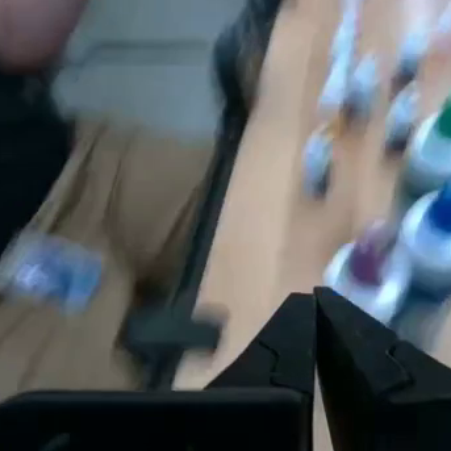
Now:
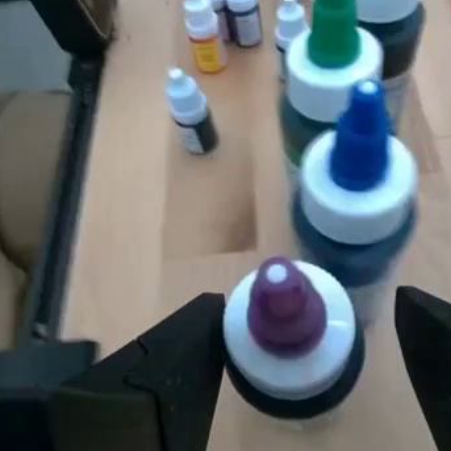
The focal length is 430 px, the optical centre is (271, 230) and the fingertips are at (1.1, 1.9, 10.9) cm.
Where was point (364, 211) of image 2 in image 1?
[444, 249]
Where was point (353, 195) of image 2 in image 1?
[438, 236]
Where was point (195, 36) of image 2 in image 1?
[328, 109]
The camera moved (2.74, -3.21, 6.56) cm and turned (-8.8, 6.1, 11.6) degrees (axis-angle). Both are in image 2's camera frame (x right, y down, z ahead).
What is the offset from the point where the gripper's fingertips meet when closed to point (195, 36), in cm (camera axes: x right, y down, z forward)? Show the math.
In image 1: (328, 109)
Lens distortion: small
Corrected for the turn = (328, 109) rotated by (8.8, -6.1, -11.6) degrees = (250, 30)
Parallax in x = 250 - 195 = 55 px
Pixels from centre = 250 - 271 = -21 px
Depth = (focal length * move right - pixels from centre * move ahead) / parallax = (430 * 2.74 - (-21) * 6.56) / 55 = (1178.2 - (-137.76)) / 55 = 1315.96 / 55 = 23.9 cm
Right of the camera = (x - centre x) * depth / focal length = (195 - 271) * 23.9 / 430 = -4.2 cm
Down from the camera = (y - centre y) * depth / focal length = (36 - 230) * 23.9 / 430 = -10.8 cm
Offset = (right, down, depth) - fingertips = (-4.2, -10.8, 23.9) - (1.1, 1.9, 10.9) = (-5.3, -12.7, 13.0) cm
If I closed now, would that point be between the fingertips? no
